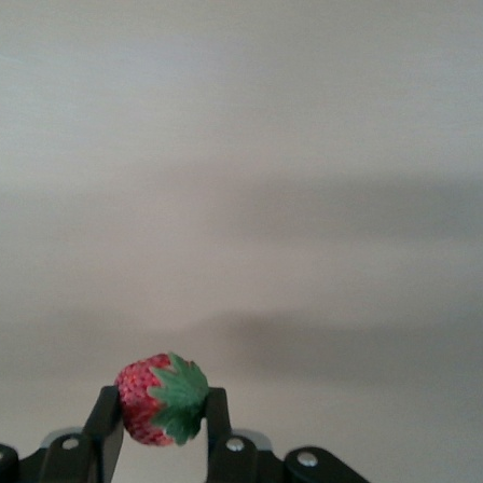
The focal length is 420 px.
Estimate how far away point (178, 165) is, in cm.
21.7
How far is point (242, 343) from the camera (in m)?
0.24
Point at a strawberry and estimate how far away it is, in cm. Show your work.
Pixel: (163, 387)
Edges: (155, 356), (174, 442)
Span in pixels = √((174 - 155)² + (442 - 356)²) = 88 px
Physical span ≈ 3.1 cm
Depth = focal length × physical span / span in pixels = 420 × 3.1 / 88 = 14.8 cm
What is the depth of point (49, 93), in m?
0.21
